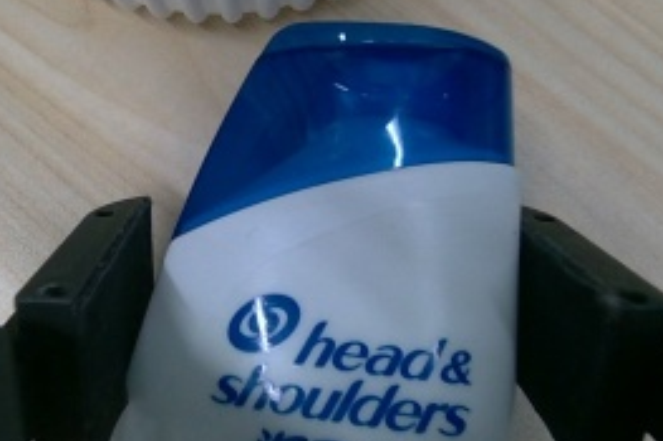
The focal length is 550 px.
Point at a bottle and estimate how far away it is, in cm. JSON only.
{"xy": [323, 369], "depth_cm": 6.5}
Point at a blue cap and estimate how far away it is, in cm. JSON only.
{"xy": [366, 99], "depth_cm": 7.5}
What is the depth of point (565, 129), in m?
0.114
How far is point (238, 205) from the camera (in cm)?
7.4
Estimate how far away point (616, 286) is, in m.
0.066
